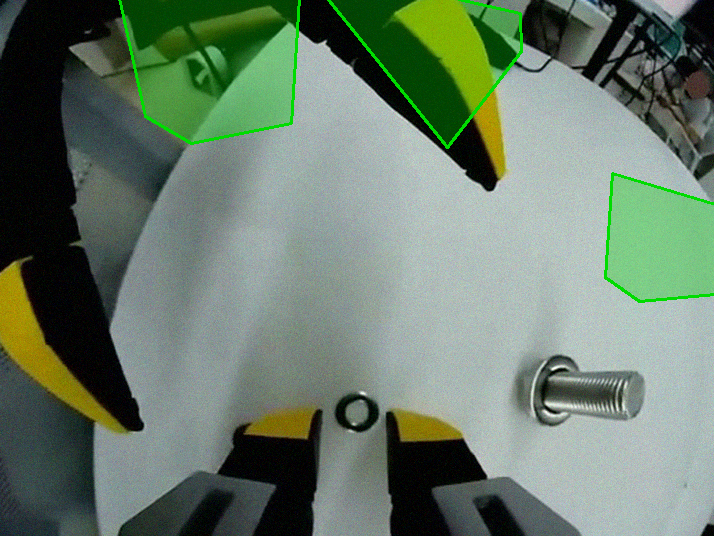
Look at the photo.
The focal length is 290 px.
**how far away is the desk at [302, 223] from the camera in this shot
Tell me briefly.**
Depth: 14.6 cm.

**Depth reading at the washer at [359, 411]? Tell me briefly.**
That's 11.9 cm.

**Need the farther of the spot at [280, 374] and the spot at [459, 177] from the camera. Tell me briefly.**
It would be the spot at [459, 177].

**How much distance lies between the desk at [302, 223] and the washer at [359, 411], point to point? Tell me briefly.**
~9.5 cm

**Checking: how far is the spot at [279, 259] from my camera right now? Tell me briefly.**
About 13.9 cm.

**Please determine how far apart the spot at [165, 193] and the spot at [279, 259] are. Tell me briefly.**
It comes to 9.4 cm.

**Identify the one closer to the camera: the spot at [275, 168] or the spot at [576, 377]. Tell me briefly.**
Going with the spot at [576, 377].

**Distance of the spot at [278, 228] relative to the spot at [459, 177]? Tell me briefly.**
That's roughly 10.6 cm.

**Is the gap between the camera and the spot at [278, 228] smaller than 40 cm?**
yes

